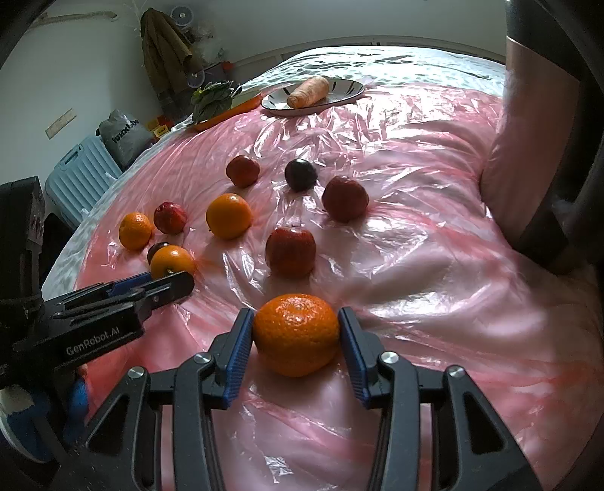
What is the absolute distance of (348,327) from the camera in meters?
0.099

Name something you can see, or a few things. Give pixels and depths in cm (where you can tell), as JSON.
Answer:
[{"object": "bumpy mandarin", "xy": [295, 334], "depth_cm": 9.7}, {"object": "blue suitcase", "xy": [81, 170]}]

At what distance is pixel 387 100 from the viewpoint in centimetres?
26.7

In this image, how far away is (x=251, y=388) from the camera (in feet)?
0.319

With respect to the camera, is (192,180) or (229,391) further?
(192,180)

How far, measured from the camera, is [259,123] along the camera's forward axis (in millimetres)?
307

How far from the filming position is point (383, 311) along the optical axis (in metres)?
0.109

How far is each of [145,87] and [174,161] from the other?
169.5cm

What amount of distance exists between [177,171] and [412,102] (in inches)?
13.63

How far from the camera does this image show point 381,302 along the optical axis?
113 millimetres

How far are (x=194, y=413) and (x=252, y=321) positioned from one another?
0.065 meters

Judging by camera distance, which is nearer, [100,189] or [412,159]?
[412,159]

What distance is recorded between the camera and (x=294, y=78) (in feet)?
1.535

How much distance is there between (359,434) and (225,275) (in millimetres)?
130

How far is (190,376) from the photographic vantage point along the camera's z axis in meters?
0.065

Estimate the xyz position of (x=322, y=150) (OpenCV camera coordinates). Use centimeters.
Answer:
(2.6, -10.3, 21.6)

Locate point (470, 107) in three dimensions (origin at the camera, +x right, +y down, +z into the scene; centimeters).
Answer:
(25.7, -21.3, 21.6)

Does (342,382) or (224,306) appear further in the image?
(224,306)
